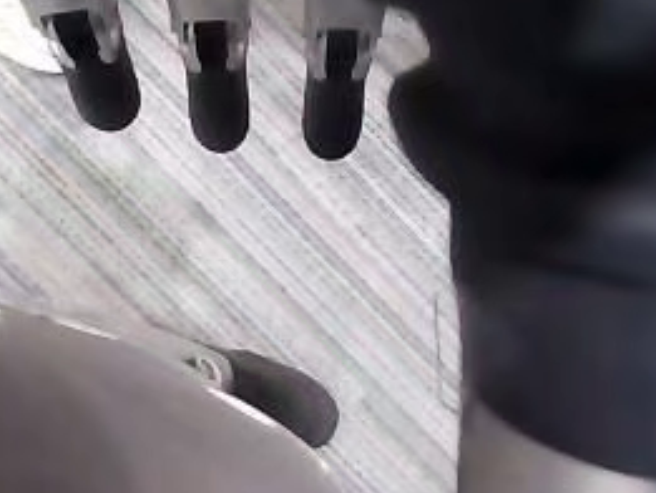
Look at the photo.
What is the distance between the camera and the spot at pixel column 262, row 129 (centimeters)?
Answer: Around 61.0 centimeters.
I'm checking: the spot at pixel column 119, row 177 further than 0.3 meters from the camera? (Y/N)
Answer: Y
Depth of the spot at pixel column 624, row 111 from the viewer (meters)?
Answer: 0.062 meters or so.
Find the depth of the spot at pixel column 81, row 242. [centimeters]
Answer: It's about 56.7 centimeters away.
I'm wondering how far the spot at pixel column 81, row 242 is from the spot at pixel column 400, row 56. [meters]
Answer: I get 0.299 meters.
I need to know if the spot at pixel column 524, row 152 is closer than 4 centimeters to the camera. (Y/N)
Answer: N
